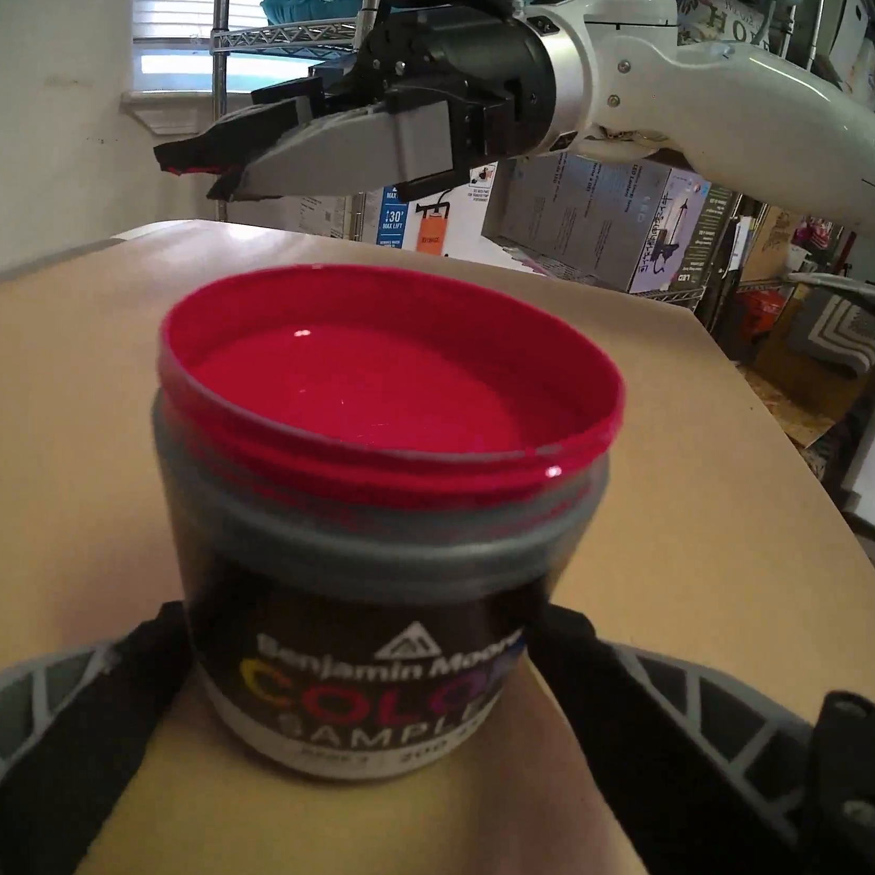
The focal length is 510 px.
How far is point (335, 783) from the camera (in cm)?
9.9
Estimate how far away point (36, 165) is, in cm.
71.8
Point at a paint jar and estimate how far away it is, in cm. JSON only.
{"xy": [353, 524], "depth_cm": 6.1}
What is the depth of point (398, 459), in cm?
5.5
